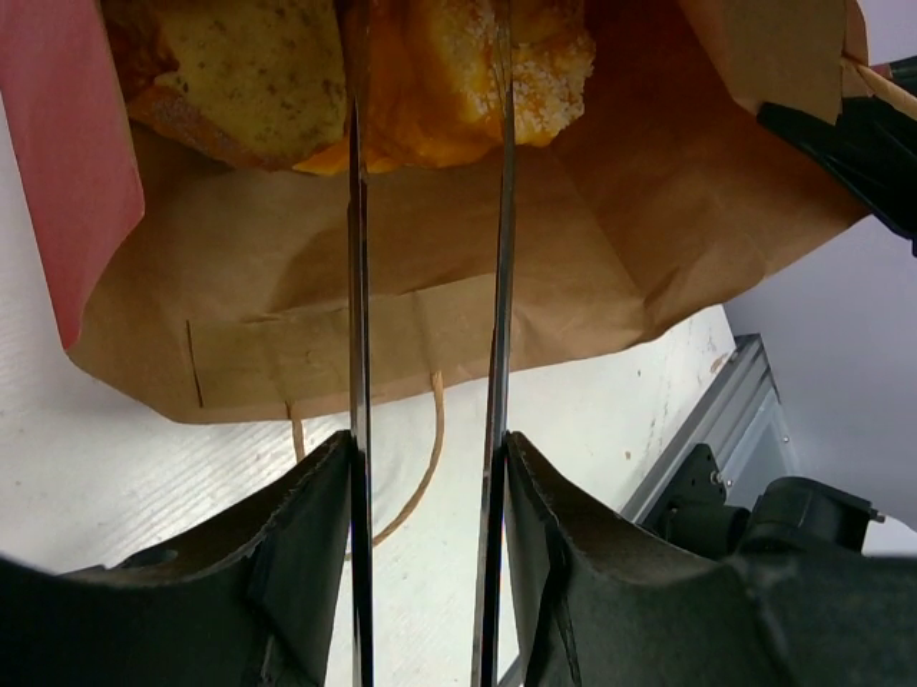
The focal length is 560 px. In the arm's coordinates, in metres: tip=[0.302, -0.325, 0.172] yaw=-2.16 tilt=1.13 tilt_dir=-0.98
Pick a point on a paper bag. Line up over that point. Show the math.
Paper bag: at (664, 203)
Where the gripper would land: (239, 436)
Error right in the image ~ 0.167 m
Error up in the image ~ 0.121 m
Image right, in the arm's axes = (cos(yaw), sin(yaw)) = (cos(-2.16), sin(-2.16)) = (-0.556, -0.831)
Image up, in the arm's axes = (-sin(yaw), cos(yaw)) = (0.831, -0.556)
Move = error right * image right + error up * image up = 0.167 * (-0.556, -0.831) + 0.121 * (0.831, -0.556) = (0.008, -0.206) m
New position = tip + move = (0.302, -0.325) + (0.008, -0.206) = (0.310, -0.531) m
Length of the move = sqrt(0.008**2 + (-0.206)**2) = 0.206 m
Lined up before the move (within 0.02 m)? 0.206 >= 0.02, so no
